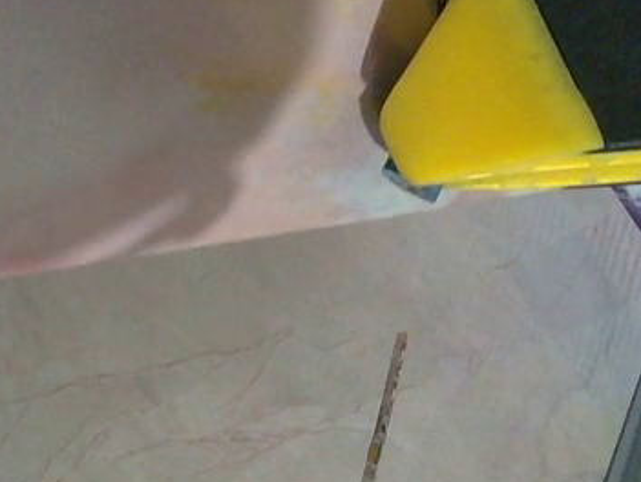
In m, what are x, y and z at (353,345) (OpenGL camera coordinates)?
(0.013, -0.042, -0.284)

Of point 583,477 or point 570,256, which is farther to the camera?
point 570,256

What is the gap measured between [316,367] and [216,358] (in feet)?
0.144

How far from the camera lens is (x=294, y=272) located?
0.282 meters

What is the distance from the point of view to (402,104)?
0.127 meters

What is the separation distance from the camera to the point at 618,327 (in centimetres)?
46.0

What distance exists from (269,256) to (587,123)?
0.183 metres

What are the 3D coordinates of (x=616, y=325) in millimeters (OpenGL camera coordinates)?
(195, -56, -462)

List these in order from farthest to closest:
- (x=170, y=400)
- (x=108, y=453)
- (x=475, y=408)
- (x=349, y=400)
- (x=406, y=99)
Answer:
(x=475, y=408) → (x=349, y=400) → (x=170, y=400) → (x=108, y=453) → (x=406, y=99)

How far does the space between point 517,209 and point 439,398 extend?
17.8 cm

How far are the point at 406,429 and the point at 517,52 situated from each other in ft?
0.654

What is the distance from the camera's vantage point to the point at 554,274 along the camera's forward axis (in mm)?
432

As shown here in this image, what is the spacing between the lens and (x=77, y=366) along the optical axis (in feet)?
0.671

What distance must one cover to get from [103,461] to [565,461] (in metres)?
0.239

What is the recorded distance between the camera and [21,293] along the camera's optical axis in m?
0.204

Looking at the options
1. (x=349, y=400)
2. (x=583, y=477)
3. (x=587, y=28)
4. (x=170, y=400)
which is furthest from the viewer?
(x=583, y=477)

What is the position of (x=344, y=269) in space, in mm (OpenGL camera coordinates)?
(10, -12, -303)

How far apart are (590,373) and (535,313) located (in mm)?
52

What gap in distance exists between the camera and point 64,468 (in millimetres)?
188

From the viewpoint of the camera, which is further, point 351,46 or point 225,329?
point 225,329

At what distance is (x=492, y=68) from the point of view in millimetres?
113

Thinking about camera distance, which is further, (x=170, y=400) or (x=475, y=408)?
(x=475, y=408)

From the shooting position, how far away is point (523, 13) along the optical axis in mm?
108
